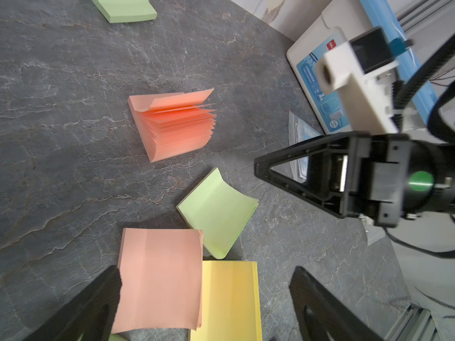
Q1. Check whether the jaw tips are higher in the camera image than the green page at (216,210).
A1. no

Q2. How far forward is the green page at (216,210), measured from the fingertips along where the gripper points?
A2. 12.9 centimeters

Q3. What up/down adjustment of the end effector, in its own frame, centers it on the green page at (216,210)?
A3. down by 6.3 centimeters

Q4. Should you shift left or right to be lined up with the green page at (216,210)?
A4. right

